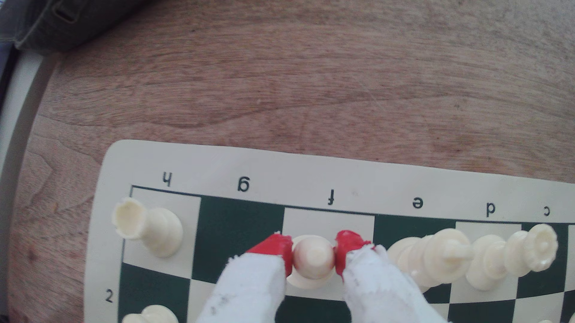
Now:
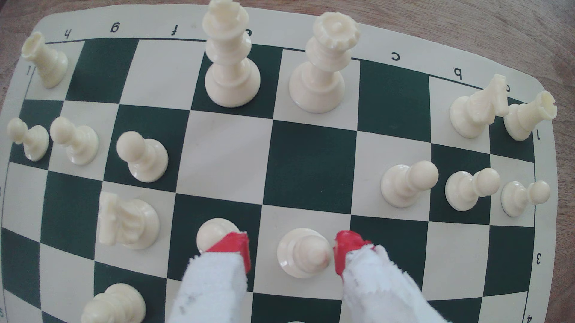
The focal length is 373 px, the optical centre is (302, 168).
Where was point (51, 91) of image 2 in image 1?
[162, 261]
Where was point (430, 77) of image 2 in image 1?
[570, 225]
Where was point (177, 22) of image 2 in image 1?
[331, 185]
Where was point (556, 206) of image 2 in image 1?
out of view
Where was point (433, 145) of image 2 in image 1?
[567, 293]
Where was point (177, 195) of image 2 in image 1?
out of view
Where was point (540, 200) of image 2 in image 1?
out of view
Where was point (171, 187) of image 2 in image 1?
out of view
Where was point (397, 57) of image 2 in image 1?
[549, 211]
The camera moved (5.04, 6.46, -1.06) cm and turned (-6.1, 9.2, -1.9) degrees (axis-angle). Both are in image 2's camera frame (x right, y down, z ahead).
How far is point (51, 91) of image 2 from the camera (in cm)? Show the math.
Same point in image 1: (162, 261)
Lens distortion: too large to triangulate
Depth by eye ≈ 14.9 cm
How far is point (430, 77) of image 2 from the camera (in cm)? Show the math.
Same point in image 1: (570, 225)
Lens distortion: too large to triangulate
Depth by eye ≈ 17.3 cm
